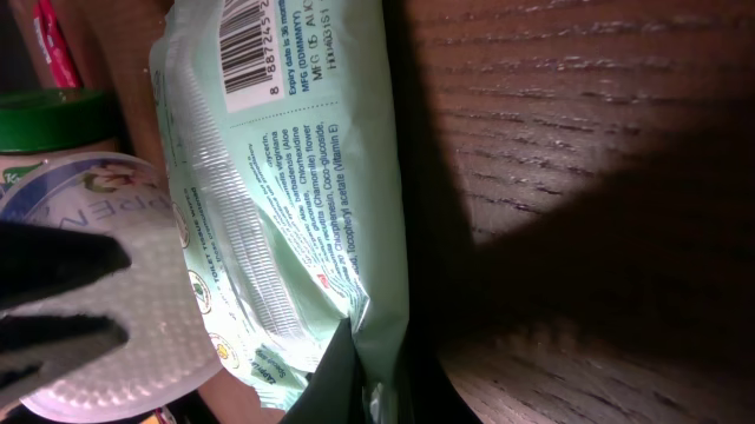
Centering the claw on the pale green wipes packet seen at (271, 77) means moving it 0.7 in left and 2.5 in up.
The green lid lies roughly 8.8 in from the fingertips.
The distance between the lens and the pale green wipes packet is 2.7 in.
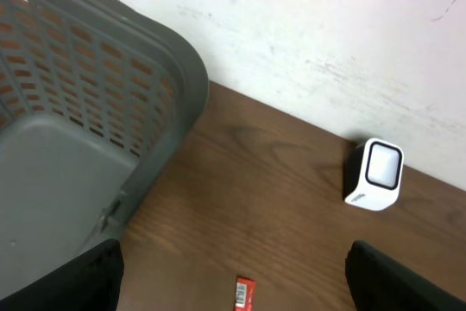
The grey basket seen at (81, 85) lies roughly 14.7 in from the fingertips.
